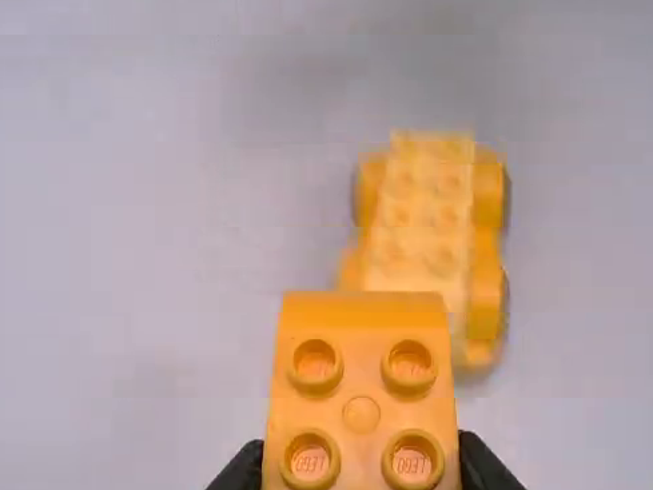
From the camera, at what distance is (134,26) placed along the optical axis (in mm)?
375

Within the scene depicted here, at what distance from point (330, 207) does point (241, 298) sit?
5.9 centimetres

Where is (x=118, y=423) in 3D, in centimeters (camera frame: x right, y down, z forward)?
(-7.9, 6.8, 19.9)

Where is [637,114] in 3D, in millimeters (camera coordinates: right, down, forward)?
(151, -63, 246)

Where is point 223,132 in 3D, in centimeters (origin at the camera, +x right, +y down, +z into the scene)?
(-5.5, -6.0, 29.0)

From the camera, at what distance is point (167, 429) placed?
194 millimetres

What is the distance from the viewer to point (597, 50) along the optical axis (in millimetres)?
278

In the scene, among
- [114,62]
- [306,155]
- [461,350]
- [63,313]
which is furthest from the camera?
[114,62]

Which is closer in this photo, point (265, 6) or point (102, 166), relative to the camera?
point (102, 166)

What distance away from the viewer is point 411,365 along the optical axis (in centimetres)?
9.3

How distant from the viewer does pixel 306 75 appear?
1.010ft

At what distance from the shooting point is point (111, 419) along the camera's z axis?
0.201 meters

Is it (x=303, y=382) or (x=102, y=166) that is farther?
(x=102, y=166)

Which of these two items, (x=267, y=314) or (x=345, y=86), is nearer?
(x=267, y=314)

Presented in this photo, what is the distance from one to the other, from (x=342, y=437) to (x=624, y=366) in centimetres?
13.8

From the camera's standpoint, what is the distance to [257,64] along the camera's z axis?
1.058ft

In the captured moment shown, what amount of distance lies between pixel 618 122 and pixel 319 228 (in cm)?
15.3

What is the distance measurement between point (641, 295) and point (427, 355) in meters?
0.142

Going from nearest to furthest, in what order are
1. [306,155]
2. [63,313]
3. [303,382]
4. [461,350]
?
[303,382]
[461,350]
[63,313]
[306,155]

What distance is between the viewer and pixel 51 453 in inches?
7.74

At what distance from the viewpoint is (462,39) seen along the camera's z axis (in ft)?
0.995

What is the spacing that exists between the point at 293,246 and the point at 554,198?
0.386 feet

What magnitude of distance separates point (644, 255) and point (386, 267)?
0.368 feet
